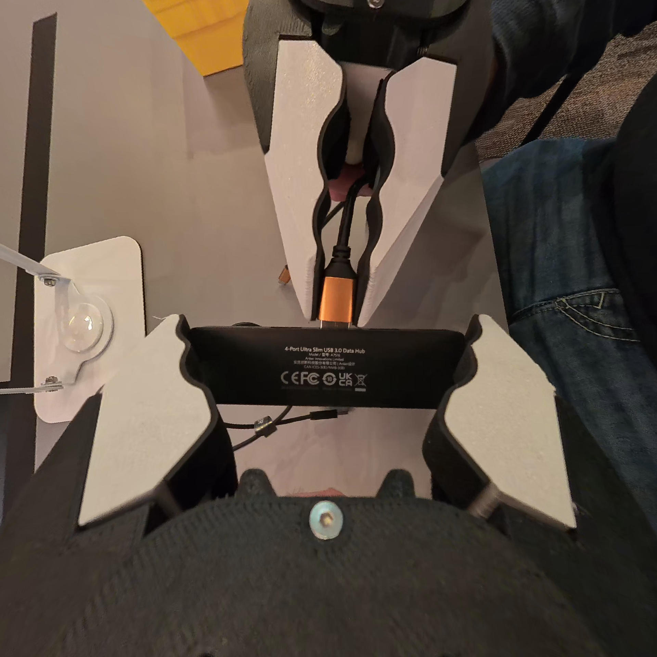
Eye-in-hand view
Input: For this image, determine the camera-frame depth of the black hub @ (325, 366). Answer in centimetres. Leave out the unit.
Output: 10.8
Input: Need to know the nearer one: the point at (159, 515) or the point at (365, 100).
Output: point at (159, 515)
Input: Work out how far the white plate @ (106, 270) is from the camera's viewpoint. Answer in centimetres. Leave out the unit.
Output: 36.1
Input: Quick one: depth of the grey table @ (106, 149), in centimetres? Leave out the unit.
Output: 38.9
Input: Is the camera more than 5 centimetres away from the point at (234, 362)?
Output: yep
